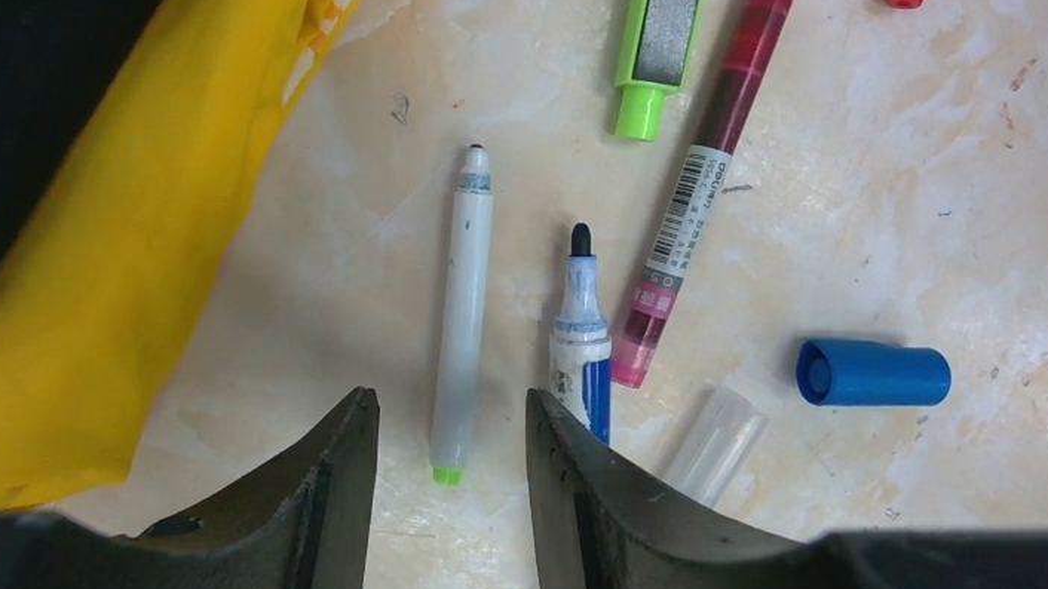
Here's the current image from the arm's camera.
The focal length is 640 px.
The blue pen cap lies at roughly 15 centimeters from the camera.
